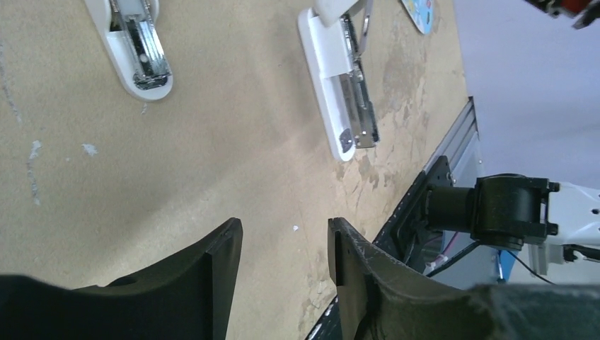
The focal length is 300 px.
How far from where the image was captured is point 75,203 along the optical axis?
155 mm

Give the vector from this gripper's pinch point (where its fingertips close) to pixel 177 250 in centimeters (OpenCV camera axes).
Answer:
(-7.4, 2.5, 4.6)

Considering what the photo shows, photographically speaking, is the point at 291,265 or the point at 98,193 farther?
the point at 291,265

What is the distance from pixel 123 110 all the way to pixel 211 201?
3.07 inches

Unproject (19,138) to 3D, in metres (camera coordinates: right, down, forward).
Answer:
(-0.133, -0.016, 0.140)

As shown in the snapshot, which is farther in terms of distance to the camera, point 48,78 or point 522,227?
point 522,227

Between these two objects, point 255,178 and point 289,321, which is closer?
point 255,178

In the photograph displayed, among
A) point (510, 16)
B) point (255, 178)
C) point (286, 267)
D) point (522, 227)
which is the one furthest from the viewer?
point (510, 16)

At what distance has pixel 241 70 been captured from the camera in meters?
0.23

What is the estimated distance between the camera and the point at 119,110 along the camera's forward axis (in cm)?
16.9

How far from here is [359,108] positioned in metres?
0.20

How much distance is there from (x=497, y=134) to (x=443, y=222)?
12.99 inches

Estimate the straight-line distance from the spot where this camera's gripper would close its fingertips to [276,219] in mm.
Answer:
108

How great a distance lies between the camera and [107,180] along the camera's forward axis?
16.5 centimetres

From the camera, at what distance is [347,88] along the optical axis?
19.6 centimetres

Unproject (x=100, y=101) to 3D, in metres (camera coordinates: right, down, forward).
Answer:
(-0.110, -0.038, 0.163)

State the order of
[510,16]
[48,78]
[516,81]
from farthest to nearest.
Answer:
1. [516,81]
2. [510,16]
3. [48,78]

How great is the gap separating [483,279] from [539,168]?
0.27 m

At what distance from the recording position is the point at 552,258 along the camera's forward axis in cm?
113.2

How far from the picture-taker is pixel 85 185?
0.16 meters

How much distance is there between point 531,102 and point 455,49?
17.1 cm

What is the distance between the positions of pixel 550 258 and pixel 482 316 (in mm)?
1464

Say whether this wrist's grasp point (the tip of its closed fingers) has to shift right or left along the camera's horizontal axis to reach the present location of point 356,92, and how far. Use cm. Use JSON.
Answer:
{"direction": "right", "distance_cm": 4.1}

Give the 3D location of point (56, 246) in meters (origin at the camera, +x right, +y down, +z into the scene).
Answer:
(-0.124, 0.036, 0.150)

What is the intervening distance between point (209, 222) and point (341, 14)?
0.513 ft

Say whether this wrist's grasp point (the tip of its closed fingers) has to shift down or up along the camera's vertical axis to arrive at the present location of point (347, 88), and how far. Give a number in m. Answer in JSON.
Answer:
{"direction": "up", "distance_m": 0.079}

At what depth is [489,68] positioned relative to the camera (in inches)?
22.43
